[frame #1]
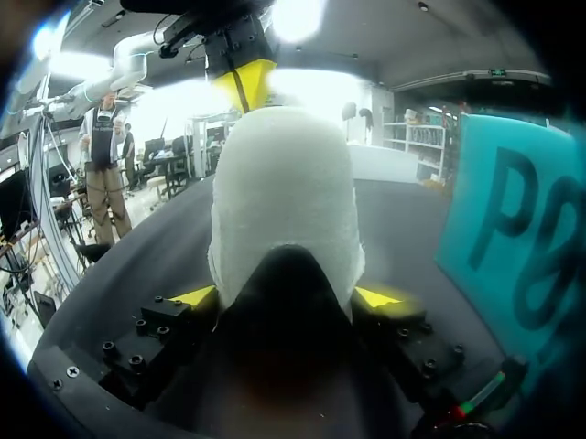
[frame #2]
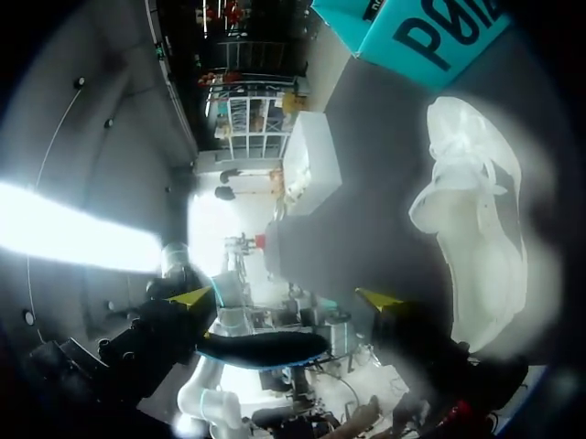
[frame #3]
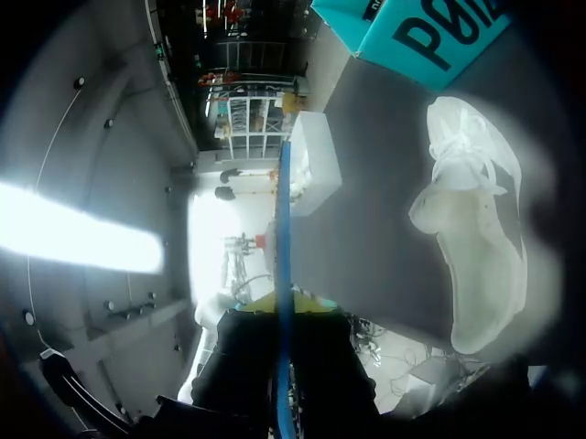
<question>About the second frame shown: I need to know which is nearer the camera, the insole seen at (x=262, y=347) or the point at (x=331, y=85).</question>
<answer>insole seen at (x=262, y=347)</answer>
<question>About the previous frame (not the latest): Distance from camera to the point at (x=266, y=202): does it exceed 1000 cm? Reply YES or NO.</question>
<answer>NO.</answer>
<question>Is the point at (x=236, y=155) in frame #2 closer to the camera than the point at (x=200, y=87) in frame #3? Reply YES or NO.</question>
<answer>NO.</answer>
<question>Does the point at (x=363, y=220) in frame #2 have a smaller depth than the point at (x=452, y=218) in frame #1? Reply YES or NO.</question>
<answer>NO.</answer>
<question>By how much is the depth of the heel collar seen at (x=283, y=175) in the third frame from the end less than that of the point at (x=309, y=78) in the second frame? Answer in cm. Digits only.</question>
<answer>261</answer>
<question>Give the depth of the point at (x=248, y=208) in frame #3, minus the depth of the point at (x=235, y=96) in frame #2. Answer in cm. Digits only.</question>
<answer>223</answer>
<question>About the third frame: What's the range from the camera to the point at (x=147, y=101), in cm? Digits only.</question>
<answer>227</answer>
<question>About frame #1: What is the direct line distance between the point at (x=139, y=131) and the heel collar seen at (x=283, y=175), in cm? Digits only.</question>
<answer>542</answer>
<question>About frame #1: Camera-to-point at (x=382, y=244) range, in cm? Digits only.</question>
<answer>20</answer>
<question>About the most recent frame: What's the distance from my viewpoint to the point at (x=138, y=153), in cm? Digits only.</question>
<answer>266</answer>
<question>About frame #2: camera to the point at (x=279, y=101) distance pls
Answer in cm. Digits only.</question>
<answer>313</answer>
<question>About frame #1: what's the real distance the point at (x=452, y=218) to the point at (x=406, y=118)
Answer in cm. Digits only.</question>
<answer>455</answer>
